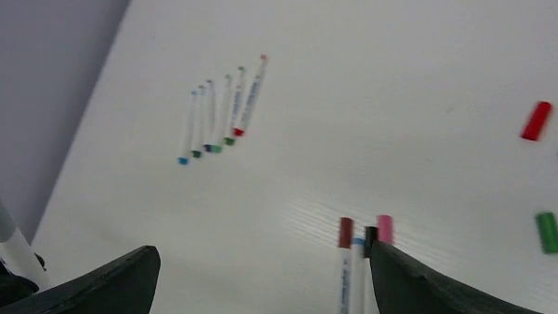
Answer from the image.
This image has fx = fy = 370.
What's the range from the camera to the white pen located at (20, 252)?
=> Around 17.7 centimeters.
Is the white pen located at (20, 252) to the gripper's left or to its right?
=> Hmm, left.
